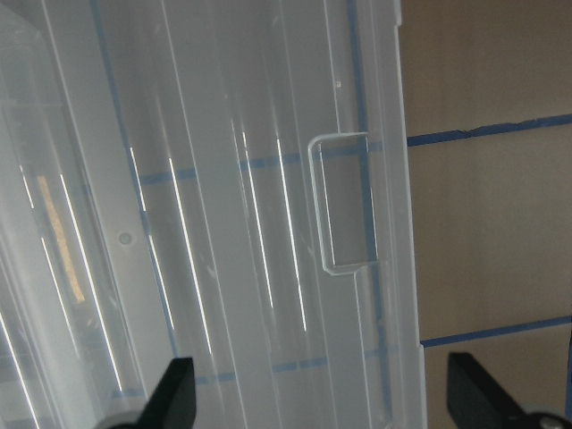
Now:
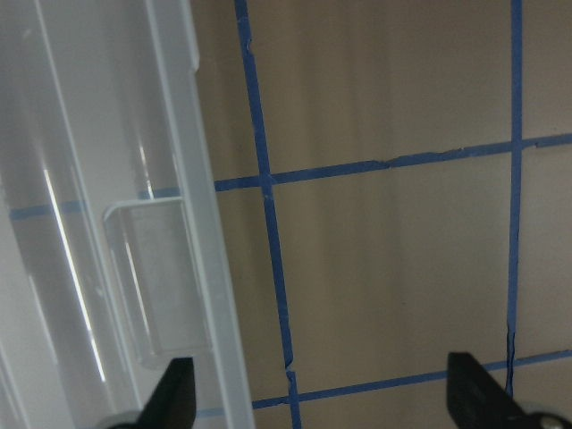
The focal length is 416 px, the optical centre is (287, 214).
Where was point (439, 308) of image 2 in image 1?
[511, 266]
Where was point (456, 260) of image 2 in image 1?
[527, 221]
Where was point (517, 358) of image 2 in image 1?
out of view
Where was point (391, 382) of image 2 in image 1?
[467, 336]
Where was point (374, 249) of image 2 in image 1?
[456, 211]
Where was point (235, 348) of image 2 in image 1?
[409, 254]
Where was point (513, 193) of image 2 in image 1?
out of view
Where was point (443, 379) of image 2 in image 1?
[515, 333]
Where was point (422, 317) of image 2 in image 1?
[496, 275]
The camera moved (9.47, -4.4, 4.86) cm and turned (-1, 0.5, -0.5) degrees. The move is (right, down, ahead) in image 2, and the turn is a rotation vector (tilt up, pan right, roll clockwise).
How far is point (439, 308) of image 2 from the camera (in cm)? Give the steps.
Same point in image 1: (511, 266)
Lens distortion: small
Corrected for the turn = (511, 266) rotated by (1, -0.5, 0.5) degrees = (505, 260)
Parallax in x = 505 - 439 = 66 px
Pixels from centre = 505 - 287 = 218 px
Depth = (focal length * move right - pixels from centre * move ahead) / parallax = (416 * 9.47 - 218 * 4.86) / 66 = (3939.52 - 1059.48) / 66 = 2880.04 / 66 = 43.6 cm
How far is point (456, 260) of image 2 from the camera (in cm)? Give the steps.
Same point in image 1: (527, 221)
Lens distortion: small
Corrected for the turn = (527, 221) rotated by (1, -0.5, 0.5) degrees = (522, 216)
Parallax in x = 522 - 456 = 66 px
Pixels from centre = 522 - 287 = 235 px
Depth = (focal length * move right - pixels from centre * move ahead) / parallax = (416 * 9.47 - 235 * 4.86) / 66 = (3939.52 - 1142.1) / 66 = 2797.42 / 66 = 42.4 cm
